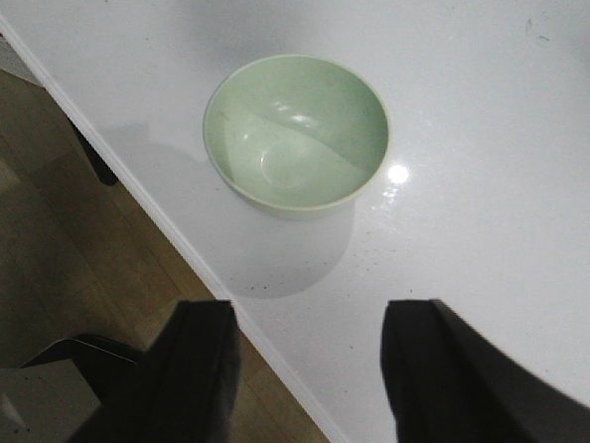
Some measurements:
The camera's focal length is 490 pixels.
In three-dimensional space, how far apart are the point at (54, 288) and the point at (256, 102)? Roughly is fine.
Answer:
954 mm
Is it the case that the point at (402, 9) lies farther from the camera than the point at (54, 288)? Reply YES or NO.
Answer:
NO
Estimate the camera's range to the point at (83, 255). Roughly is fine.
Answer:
1173 mm
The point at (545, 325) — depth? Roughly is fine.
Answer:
357 mm
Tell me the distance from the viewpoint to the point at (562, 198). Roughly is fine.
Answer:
402 mm
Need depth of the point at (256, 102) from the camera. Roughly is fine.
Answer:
376 mm
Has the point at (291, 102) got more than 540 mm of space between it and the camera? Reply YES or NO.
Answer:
NO
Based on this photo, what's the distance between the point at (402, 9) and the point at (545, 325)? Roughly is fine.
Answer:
320 mm
